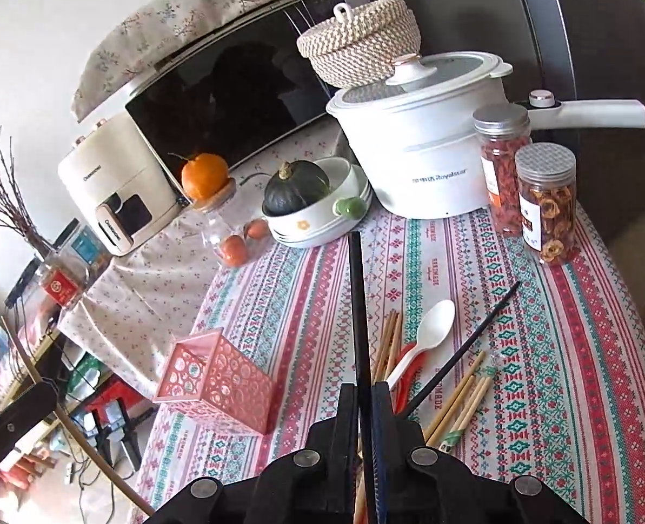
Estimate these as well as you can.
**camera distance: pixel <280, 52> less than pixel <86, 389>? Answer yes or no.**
yes

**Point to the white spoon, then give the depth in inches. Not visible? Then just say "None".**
<432, 330>, 11.9 inches

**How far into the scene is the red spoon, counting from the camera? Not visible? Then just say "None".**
11.1 inches

